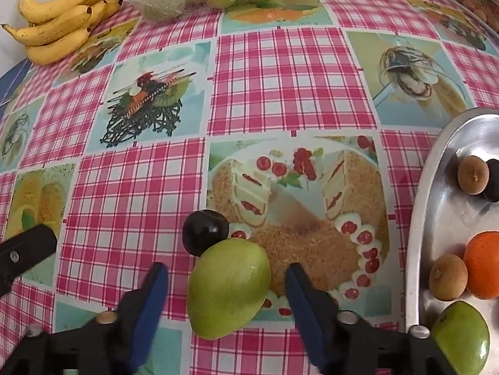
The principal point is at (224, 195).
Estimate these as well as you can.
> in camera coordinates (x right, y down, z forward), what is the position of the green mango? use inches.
(0.1, 1.5, 4.3)
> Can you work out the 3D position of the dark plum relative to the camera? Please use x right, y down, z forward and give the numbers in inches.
(-0.4, 0.6, 5.3)
